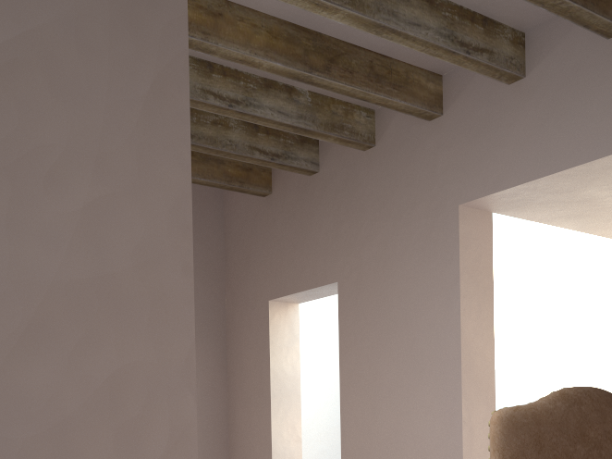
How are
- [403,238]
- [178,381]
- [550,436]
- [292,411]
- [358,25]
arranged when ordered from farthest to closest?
[292,411] → [403,238] → [358,25] → [550,436] → [178,381]

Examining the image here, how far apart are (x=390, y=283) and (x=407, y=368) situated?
1.58ft

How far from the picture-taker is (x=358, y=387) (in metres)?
4.68

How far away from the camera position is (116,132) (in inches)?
32.9

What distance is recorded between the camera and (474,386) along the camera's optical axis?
159 inches

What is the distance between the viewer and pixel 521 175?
12.8 feet

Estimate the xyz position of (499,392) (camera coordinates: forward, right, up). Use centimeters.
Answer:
(762, 180, -147)

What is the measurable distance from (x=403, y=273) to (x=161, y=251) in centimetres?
372

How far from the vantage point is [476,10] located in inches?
152

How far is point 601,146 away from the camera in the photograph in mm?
3558

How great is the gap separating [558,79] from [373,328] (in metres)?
1.59

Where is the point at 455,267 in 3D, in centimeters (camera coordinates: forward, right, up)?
(417, 73, -18)

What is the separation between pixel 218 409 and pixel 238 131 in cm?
196

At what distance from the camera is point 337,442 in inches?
355

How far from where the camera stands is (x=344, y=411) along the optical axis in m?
4.76

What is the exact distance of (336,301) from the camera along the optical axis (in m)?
9.41

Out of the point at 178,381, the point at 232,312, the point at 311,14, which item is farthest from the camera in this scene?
the point at 232,312

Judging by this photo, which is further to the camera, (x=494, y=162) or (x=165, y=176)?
(x=494, y=162)

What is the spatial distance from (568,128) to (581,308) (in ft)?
12.0

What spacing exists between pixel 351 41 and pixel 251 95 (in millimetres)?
597

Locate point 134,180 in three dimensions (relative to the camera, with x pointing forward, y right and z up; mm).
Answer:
(833, -158, 41)

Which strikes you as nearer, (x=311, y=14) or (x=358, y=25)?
(x=358, y=25)

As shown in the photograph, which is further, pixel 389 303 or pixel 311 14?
pixel 389 303
